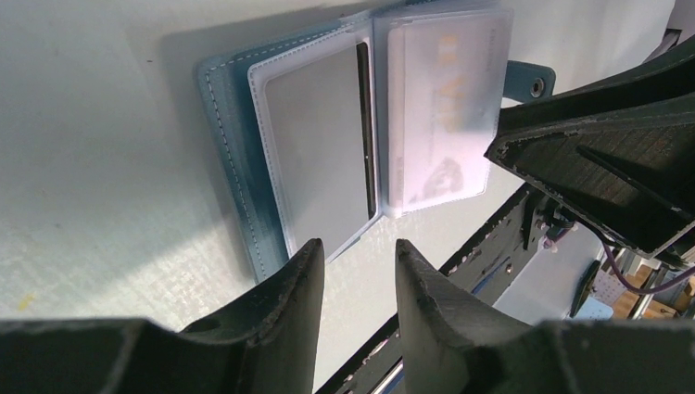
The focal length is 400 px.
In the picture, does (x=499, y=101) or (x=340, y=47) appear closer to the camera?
(x=340, y=47)

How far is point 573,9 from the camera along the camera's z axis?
28.3 centimetres

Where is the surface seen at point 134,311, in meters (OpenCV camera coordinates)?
(-0.074, 0.040, 0.141)

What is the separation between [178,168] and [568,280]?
2.371ft

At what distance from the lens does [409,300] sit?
99 mm

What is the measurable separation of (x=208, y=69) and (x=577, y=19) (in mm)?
296

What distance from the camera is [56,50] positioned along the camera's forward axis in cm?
9.9

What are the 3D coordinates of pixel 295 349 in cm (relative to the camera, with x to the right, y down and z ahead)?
(-1.1, 3.2, 8.3)

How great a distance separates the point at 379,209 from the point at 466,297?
0.378 ft

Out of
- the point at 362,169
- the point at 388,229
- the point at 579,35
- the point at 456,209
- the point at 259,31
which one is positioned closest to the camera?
the point at 259,31

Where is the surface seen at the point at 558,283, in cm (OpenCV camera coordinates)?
(34.3, 14.0, 63.0)

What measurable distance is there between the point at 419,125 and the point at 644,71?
0.105m

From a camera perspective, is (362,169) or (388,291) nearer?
(362,169)

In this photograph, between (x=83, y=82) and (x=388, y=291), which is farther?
(x=388, y=291)

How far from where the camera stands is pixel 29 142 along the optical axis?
103 mm

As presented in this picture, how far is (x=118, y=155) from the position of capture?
118 mm

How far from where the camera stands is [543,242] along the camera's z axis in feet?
1.535

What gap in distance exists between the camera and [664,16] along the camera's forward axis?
46.2 centimetres

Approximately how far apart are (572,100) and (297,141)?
0.130 metres

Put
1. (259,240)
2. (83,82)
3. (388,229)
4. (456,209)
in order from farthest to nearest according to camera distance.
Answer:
(456,209) > (388,229) > (259,240) > (83,82)

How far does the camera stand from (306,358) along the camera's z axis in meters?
0.100

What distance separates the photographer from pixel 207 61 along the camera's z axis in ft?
0.403

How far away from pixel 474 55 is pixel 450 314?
0.430 feet
